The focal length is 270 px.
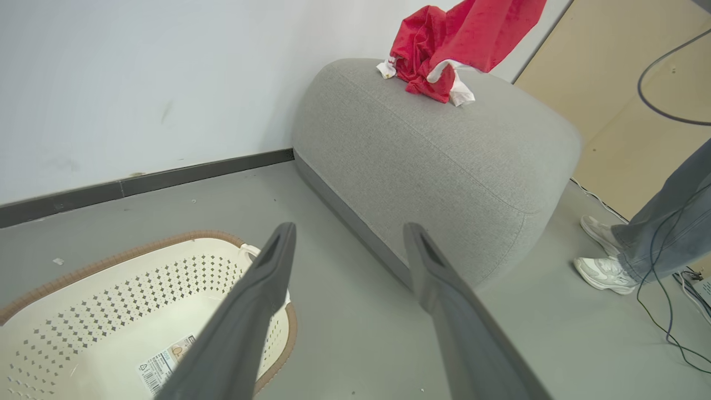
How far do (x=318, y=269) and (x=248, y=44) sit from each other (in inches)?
18.32

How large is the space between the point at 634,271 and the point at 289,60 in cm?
121.6

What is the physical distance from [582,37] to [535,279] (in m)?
1.497

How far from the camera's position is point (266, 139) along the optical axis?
707 millimetres

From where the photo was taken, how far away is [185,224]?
0.555 metres

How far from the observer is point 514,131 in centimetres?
56.2

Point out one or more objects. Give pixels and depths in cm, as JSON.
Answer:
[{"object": "grey seat", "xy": [432, 160], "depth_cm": 45.5}]

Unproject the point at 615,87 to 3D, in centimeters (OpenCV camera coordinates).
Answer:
(144.8, -59.2, 145.8)

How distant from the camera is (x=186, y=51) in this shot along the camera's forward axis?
17.61 inches

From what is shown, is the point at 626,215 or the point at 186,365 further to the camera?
the point at 626,215

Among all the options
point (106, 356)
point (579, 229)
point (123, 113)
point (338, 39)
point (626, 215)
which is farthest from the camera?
point (626, 215)

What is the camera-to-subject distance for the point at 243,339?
0.062m

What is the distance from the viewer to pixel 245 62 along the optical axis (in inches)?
20.73

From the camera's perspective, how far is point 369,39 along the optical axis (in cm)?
68.9

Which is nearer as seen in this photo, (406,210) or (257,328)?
(257,328)

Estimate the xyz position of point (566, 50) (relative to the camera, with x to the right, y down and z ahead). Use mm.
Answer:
(1240, -841, 1554)

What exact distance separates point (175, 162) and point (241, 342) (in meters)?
0.637

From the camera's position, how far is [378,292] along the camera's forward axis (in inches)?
23.62
